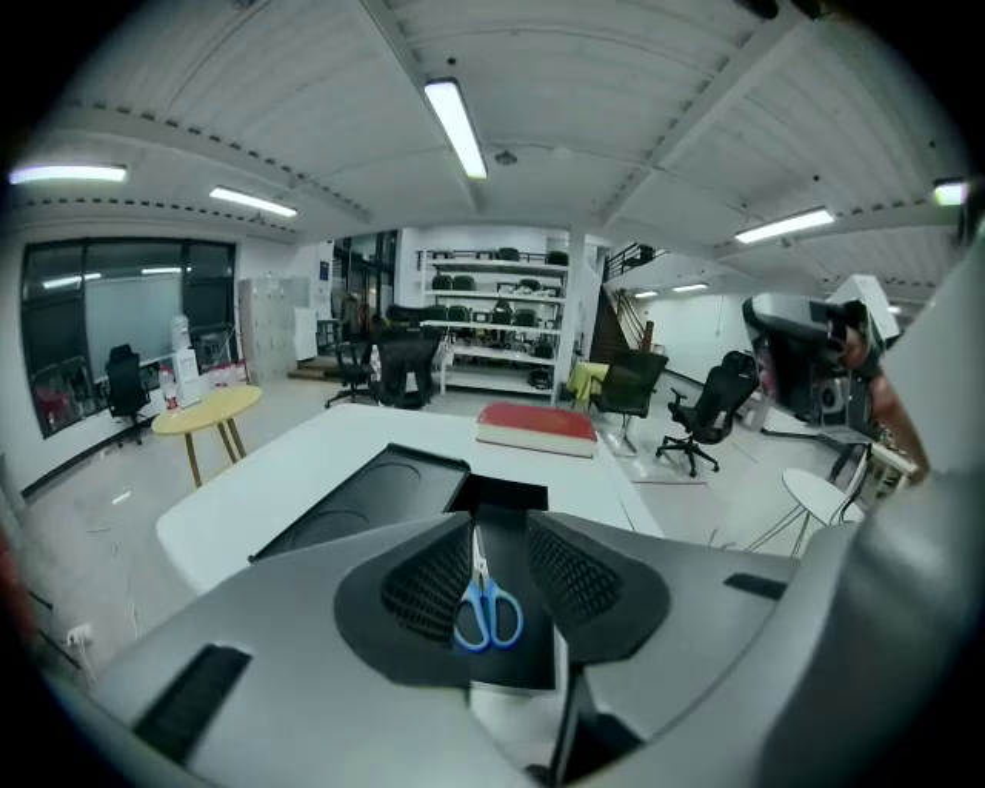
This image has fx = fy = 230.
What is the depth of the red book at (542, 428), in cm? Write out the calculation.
Physical size ≈ 27.2 cm
Edges: (477, 419), (594, 436)
Size in the image = √((594 − 477)² + (436 − 419)²) = 118 px
Depth = focal length × physical size / size in the image = 230 × 27.2 / 118 = 53.0 cm
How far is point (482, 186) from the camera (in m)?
2.47
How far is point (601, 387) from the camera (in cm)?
222.3
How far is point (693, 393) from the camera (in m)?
4.27
